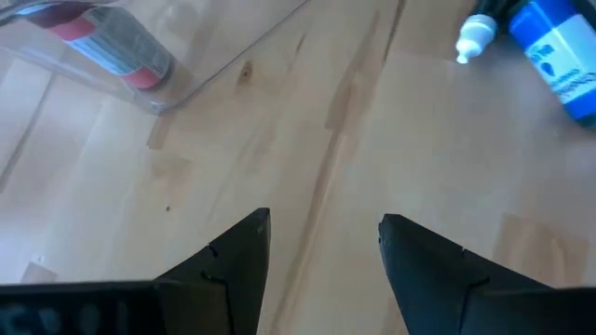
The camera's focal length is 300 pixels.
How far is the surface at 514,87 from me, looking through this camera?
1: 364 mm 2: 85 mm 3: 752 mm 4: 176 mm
4

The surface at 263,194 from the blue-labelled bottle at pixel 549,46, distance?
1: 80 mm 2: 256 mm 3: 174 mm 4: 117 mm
3

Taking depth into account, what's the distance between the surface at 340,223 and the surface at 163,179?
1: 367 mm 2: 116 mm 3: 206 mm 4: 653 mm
2

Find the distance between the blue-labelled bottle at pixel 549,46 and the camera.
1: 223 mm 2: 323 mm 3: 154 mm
3

